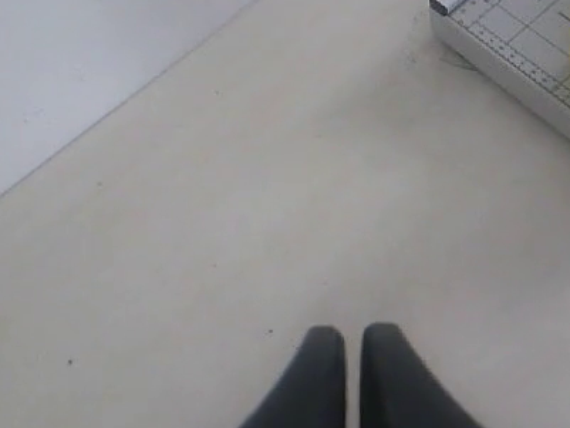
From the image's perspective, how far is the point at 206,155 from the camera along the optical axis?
22.02 inches

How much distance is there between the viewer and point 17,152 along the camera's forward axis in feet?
1.899

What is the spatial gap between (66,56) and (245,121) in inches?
5.58

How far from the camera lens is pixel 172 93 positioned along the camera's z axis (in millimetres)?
594

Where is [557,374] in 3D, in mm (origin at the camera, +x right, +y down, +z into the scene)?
(171, 101, 418)

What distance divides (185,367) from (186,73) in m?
0.253

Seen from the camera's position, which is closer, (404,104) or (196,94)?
(404,104)

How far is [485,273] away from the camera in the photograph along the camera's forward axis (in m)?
0.457

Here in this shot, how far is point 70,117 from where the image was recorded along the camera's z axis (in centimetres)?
58.3

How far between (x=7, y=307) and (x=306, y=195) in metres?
0.246

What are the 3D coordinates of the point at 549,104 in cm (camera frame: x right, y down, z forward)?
(18.1, -7.5, 45.9)

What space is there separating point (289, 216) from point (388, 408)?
1.411 ft

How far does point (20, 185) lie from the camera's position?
0.597 metres

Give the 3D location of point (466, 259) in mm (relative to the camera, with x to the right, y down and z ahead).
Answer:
(126, 31, 464)

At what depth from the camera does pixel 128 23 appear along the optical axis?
55.3 cm

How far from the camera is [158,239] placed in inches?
21.25

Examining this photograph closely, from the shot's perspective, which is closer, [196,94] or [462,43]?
[462,43]

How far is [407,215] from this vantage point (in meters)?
0.489

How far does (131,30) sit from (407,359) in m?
0.505

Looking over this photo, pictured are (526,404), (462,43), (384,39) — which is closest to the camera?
(526,404)

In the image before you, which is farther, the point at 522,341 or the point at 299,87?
the point at 299,87

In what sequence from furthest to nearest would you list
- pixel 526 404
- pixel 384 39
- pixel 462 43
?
1. pixel 384 39
2. pixel 462 43
3. pixel 526 404

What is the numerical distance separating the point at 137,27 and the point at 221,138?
0.108m
